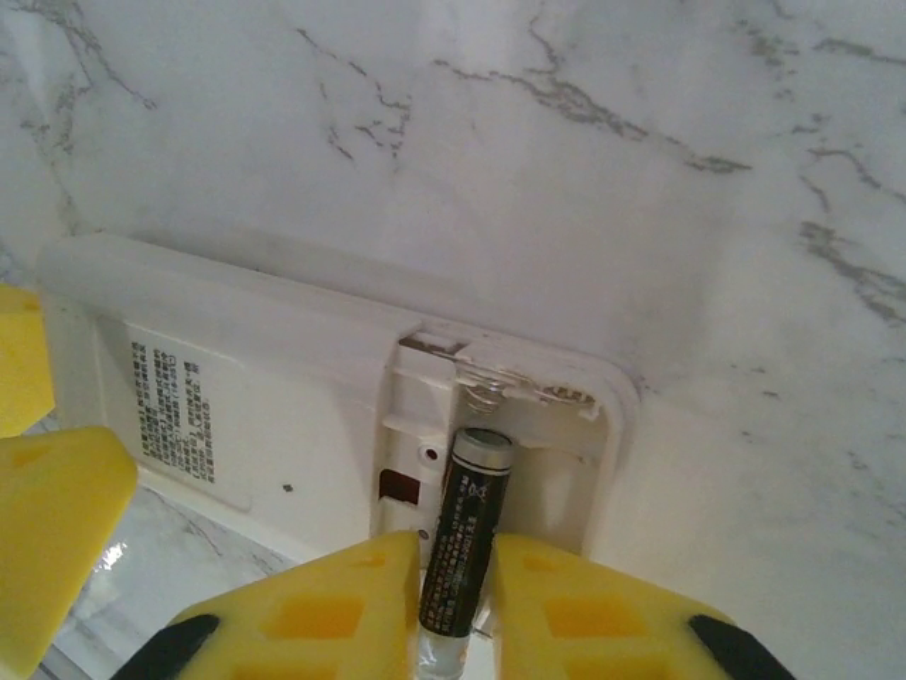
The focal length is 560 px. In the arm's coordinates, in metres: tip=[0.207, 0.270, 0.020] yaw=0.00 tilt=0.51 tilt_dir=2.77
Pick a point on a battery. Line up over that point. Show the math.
Battery: at (483, 452)
Spot straight below the gripper: (456, 559)
Error right in the picture ≈ 0.006 m
Error up in the picture ≈ 0.022 m
Picture right, in the arm's axes = (cos(yaw), sin(yaw)) = (cos(0.00), sin(0.00)) = (1.000, 0.000)
Picture up, in the arm's axes = (-sin(yaw), cos(yaw)) = (0.000, 1.000)
Move = error right × picture right + error up × picture up = 0.006 × (1.000, 0.000) + 0.022 × (0.000, 1.000) = (0.006, 0.022) m
Target = tip + move = (0.207, 0.270) + (0.006, 0.022) = (0.213, 0.292) m
Distance to move = √(0.006² + 0.022²) = 0.023 m
Lined up already (within 0.02 m)? 0.023 ≥ 0.02, so no
